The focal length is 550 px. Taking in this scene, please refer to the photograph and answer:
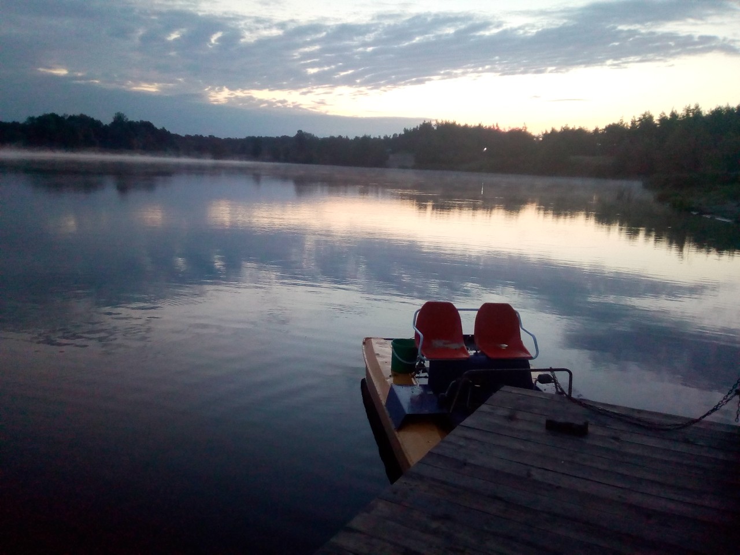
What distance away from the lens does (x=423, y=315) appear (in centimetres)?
608

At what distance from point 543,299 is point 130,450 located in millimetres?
8658

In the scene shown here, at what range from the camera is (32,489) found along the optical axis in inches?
178

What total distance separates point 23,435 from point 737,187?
149 feet

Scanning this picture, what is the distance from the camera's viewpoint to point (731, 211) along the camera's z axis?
114ft

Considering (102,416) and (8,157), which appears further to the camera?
(8,157)

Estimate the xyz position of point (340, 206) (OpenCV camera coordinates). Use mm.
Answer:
(-1546, -3749, 29031)

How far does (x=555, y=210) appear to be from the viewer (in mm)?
33812

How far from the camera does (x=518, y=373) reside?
5668 millimetres

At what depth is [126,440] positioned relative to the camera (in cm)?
533

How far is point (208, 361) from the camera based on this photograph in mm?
7203

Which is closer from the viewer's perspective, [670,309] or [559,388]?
[559,388]

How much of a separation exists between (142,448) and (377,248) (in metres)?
11.8

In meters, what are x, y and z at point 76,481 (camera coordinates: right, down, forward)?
(-2.52, 1.75, 4.70)

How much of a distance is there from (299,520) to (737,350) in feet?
26.0

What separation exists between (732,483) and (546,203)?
38.6 metres

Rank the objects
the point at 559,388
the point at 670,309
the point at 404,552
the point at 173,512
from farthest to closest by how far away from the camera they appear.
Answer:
the point at 670,309 → the point at 559,388 → the point at 173,512 → the point at 404,552

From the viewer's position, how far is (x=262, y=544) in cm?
418

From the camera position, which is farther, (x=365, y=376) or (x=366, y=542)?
(x=365, y=376)

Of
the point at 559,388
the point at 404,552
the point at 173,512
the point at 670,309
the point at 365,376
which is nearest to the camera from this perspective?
the point at 404,552

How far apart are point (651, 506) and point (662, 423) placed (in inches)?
54.9

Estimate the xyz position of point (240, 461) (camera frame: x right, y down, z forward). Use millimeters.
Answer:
(-1220, 1734, 5180)

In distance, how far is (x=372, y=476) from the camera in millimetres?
5152
